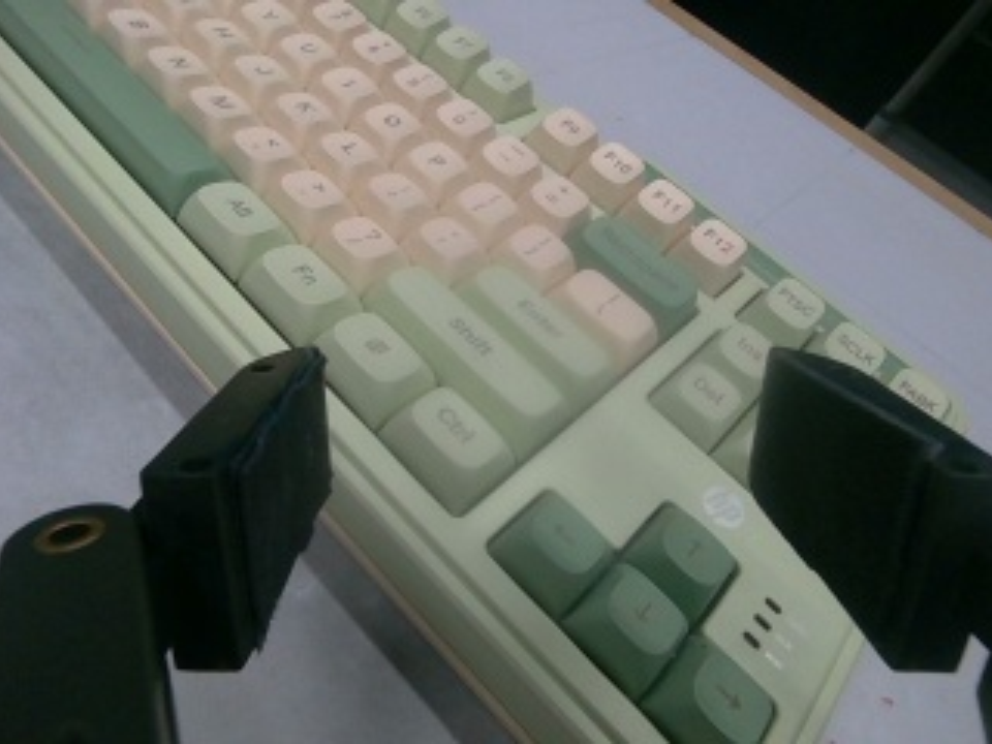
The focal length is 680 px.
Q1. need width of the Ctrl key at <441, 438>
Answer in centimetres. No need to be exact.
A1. 2 cm

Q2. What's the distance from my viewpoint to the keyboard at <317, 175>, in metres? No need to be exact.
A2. 0.16 m

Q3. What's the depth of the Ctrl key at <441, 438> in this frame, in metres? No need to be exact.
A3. 0.13 m

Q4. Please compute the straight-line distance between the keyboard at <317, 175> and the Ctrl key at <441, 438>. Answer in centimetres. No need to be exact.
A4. 8 cm

